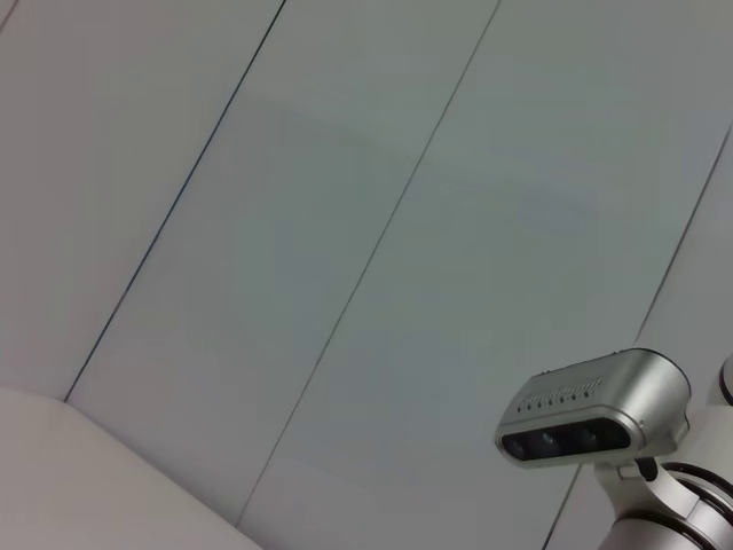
Input: the depth at the surface at (188, 242)?
Output: 1.197 m
Input: Work out how far the surface at (502, 63) is from the surface at (57, 79).
Output: 0.652 m
Input: is the surface at (502, 63) further away than 0.72 m from cam
Output: Yes
